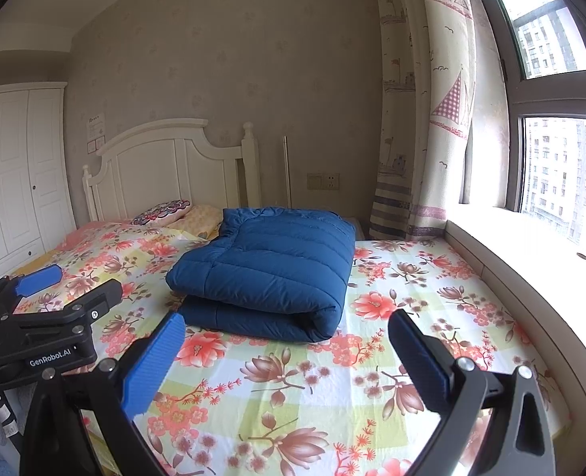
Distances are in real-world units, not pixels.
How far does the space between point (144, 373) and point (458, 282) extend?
0.48 metres

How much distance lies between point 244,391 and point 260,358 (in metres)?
0.05

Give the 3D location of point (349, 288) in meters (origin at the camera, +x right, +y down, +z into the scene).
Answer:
(0.097, 0.085, 0.406)

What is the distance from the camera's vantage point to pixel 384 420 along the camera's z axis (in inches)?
6.82

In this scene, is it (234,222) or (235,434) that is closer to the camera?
(235,434)

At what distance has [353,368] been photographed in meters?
0.24

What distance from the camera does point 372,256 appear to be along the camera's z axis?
51.9 cm

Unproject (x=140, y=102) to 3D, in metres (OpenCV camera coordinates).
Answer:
(-0.999, -0.911, 1.224)

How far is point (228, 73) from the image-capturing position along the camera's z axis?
1109mm

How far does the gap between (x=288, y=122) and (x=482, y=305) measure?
115.0 centimetres

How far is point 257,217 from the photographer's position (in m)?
0.45

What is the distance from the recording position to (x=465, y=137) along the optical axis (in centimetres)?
43.5

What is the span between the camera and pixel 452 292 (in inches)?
14.04

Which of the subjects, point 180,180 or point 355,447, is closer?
point 355,447

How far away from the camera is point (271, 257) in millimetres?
306

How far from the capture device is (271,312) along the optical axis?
27.5 cm

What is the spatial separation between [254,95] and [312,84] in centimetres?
30.6

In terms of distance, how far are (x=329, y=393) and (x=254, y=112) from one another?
1.28 metres

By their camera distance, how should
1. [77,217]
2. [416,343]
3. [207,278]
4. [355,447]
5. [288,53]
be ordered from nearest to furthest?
[416,343]
[355,447]
[207,278]
[288,53]
[77,217]

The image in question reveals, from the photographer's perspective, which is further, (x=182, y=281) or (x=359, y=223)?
(x=359, y=223)

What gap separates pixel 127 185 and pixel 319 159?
4.183ft

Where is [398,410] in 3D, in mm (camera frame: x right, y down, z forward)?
(104, 166, 181)

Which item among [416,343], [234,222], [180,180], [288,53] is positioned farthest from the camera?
[180,180]
